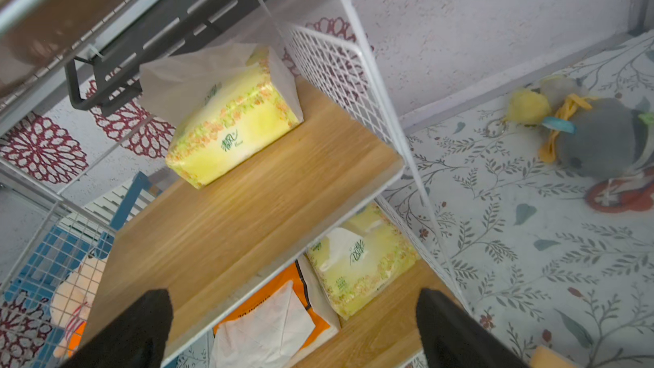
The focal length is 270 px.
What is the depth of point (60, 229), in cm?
63.5
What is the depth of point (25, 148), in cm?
59.8
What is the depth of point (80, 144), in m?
0.593
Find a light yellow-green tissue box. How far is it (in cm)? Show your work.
Position in the image: (364, 252)
Opposite edges: (323, 287), (397, 228)
Size in the image = √((397 - 323)² + (287 - 228)²) = 95 px
Real size ≈ 11.8 cm
Depth = focal length · real size / size in the image = 270 · 11.8 / 95 = 33.5 cm
